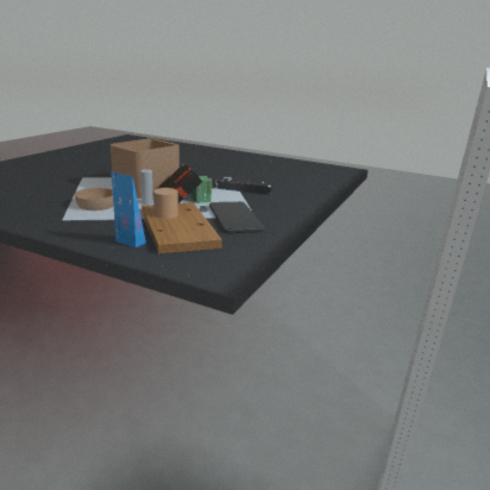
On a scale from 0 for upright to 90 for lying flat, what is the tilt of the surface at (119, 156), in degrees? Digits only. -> 0
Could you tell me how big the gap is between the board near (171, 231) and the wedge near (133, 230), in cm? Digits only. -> 1.3
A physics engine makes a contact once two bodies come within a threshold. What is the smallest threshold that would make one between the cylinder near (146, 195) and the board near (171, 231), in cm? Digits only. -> 4.8
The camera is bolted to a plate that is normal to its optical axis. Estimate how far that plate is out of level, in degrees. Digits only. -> 67
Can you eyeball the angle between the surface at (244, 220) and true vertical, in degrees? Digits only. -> 90
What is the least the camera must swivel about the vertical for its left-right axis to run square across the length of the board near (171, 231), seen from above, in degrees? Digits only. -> 21
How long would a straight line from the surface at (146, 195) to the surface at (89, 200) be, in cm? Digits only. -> 11.6
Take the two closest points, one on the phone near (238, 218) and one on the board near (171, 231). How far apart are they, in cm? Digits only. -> 2.4
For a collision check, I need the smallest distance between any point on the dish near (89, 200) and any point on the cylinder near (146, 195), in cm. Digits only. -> 5.0
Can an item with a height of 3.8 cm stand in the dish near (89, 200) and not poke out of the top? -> No
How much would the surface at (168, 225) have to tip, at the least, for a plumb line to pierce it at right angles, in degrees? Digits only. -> 0
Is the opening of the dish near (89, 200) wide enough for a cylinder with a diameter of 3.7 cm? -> Yes
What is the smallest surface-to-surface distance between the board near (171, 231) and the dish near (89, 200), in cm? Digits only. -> 6.4
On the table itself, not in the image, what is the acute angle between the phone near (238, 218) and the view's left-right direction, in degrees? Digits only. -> 75
